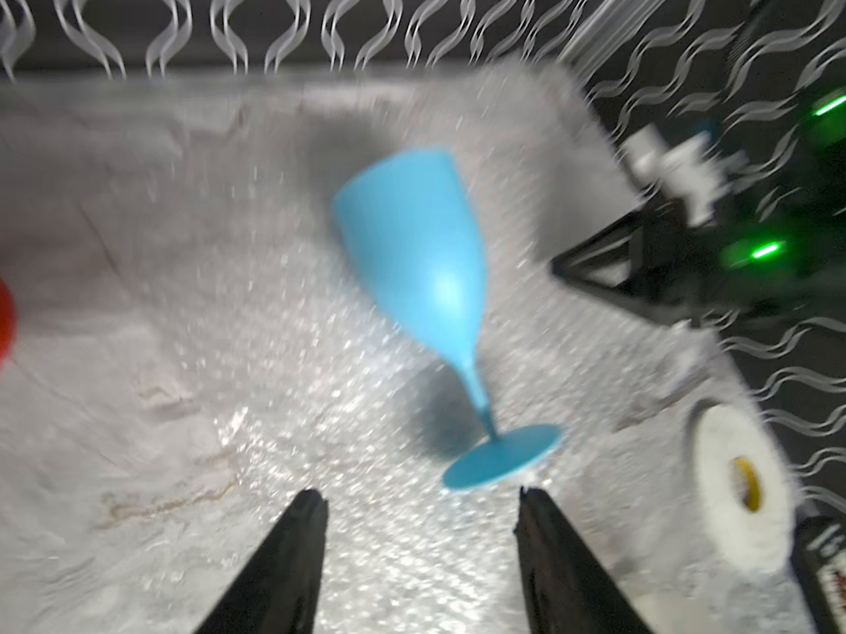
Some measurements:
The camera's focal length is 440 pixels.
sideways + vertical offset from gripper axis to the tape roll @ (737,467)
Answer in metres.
right 0.282 metres, then down 0.237 metres

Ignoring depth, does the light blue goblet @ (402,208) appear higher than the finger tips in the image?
yes

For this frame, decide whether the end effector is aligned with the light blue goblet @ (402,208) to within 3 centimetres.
yes

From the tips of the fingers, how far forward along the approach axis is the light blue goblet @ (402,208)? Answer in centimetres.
16.5 centimetres

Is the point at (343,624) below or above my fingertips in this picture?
below

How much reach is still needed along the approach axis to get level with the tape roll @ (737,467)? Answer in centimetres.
21.7 centimetres

